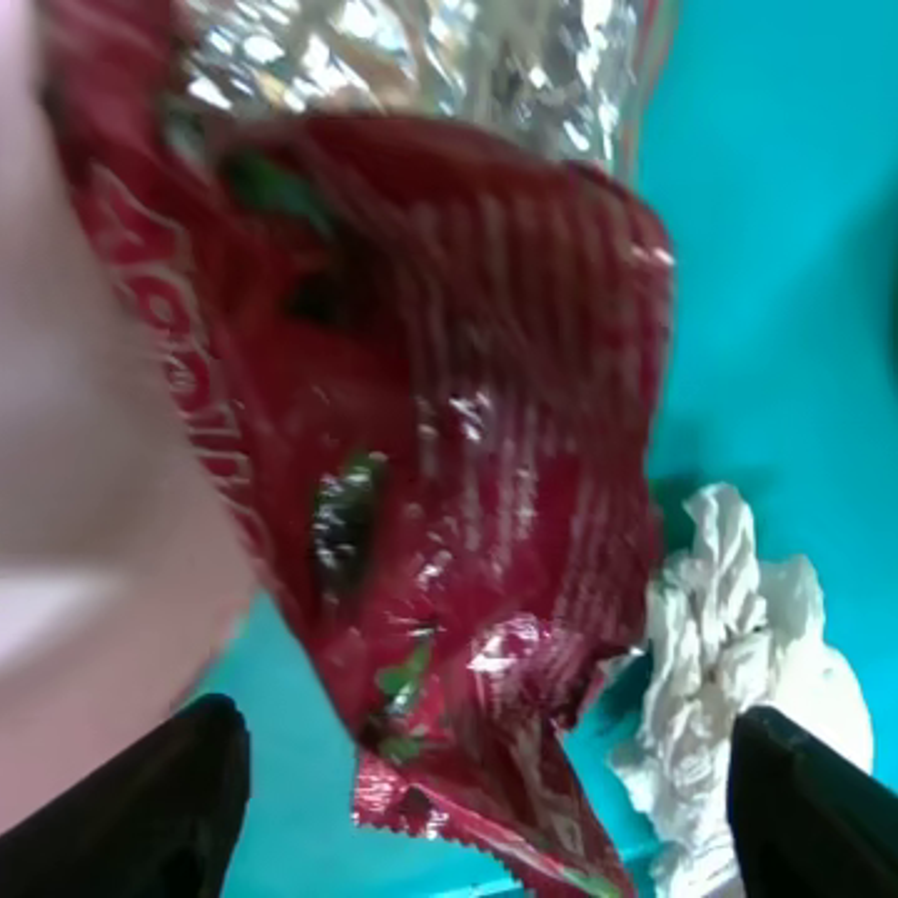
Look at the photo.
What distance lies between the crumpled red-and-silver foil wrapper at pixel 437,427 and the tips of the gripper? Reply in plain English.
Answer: The crumpled red-and-silver foil wrapper at pixel 437,427 is located 1.7 in from the end effector's fingertips.
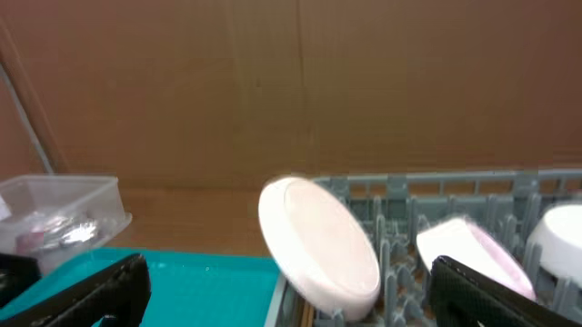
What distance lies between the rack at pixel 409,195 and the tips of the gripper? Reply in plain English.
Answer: The rack at pixel 409,195 is located 17.7 in from the end effector's fingertips.
